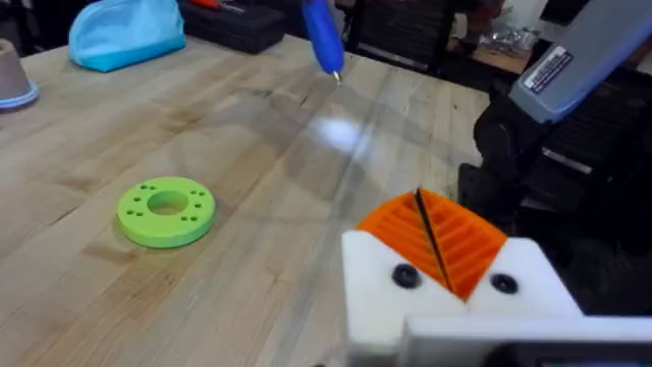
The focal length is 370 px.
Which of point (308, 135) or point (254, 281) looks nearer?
point (254, 281)

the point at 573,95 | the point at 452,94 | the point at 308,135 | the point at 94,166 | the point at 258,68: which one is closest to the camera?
the point at 573,95

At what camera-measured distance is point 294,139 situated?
0.54 metres

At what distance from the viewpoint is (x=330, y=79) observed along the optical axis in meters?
0.76

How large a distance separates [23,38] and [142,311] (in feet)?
9.43

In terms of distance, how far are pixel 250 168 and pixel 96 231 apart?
0.18m

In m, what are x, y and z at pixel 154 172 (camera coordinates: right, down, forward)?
(-0.194, -0.017, 0.426)

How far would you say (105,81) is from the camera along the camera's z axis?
57.3cm

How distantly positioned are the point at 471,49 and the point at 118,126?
1460mm

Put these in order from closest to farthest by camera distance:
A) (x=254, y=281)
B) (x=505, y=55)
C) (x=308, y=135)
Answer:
(x=254, y=281)
(x=308, y=135)
(x=505, y=55)

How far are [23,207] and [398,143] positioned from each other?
48.2 cm

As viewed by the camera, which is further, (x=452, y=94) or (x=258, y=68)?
(x=452, y=94)

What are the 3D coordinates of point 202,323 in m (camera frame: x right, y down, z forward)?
(-0.096, 0.108, 0.293)

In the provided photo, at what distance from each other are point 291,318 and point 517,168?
31.2cm

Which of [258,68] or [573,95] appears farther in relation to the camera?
[258,68]

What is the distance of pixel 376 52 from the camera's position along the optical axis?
1.62 m

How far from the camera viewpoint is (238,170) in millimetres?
460

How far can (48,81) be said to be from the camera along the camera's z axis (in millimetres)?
541

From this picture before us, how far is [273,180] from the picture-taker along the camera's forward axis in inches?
17.97

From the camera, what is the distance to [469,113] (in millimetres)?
753

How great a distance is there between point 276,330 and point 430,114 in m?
0.54

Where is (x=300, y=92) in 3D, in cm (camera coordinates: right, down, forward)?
(-4.2, -17.3, 67.8)

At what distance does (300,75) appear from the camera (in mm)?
739
